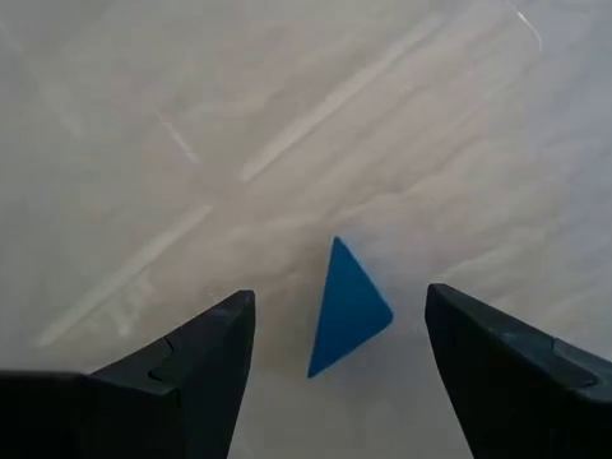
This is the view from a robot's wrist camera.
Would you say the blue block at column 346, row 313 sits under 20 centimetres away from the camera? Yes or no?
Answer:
Yes.
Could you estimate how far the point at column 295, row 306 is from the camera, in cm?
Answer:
14.4 centimetres.
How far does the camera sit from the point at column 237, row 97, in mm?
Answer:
149 millimetres.
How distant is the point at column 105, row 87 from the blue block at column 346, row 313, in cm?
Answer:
12.1 centimetres.
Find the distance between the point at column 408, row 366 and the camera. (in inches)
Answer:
5.5 inches.
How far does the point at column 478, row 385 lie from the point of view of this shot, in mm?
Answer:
80 millimetres.
